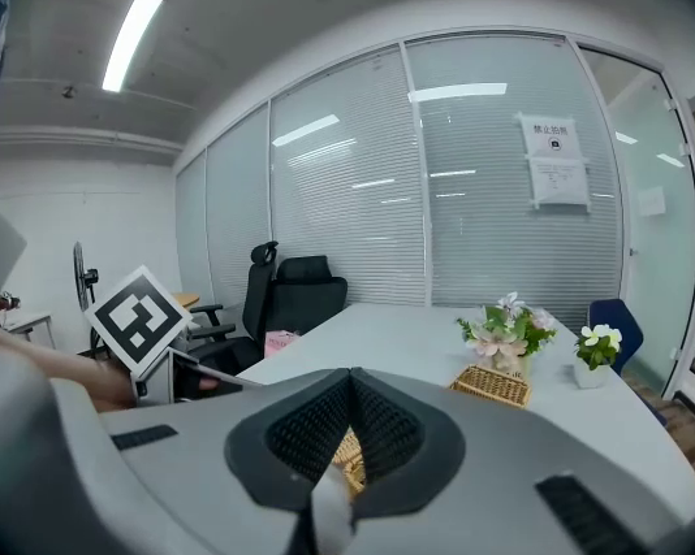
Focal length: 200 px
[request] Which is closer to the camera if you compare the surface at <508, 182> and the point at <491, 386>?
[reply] The point at <491, 386>.
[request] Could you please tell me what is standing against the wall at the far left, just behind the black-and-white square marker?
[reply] A black fan
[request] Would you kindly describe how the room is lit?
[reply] The room is brightly lit by white ceiling lights, which reflect in the glass panels.
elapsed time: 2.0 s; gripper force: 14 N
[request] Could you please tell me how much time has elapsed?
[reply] 2.0 s
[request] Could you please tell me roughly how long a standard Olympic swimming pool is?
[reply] 50 metres
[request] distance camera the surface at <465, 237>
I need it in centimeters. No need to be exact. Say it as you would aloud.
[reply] Eighty-six centimetres.
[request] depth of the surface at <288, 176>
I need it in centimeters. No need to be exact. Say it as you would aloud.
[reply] One hundred twenty-eight centimetres.
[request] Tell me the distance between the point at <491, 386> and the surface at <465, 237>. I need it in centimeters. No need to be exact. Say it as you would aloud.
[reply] Seventy-six centimetres.
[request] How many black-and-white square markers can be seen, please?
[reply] There is one black-and-white square marker.
